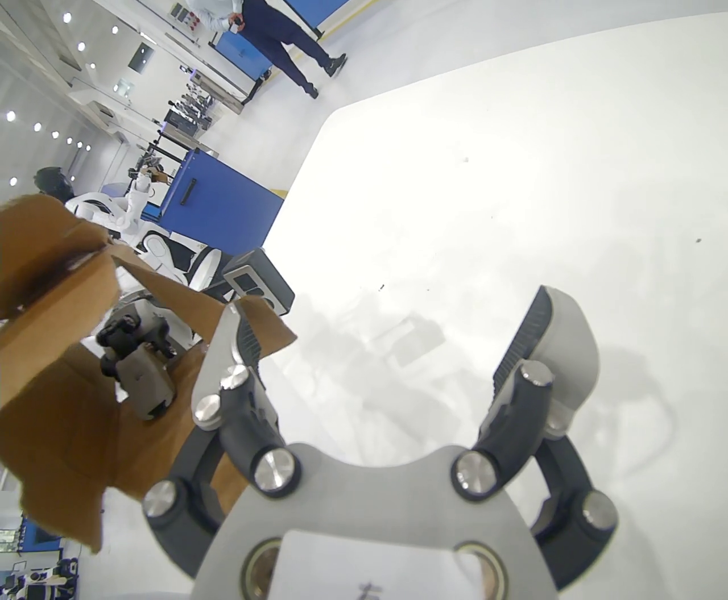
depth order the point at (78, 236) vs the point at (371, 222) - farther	point at (371, 222)
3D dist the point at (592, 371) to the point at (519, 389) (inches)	0.9
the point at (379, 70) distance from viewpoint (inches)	84.5
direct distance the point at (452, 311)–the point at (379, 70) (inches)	100.4
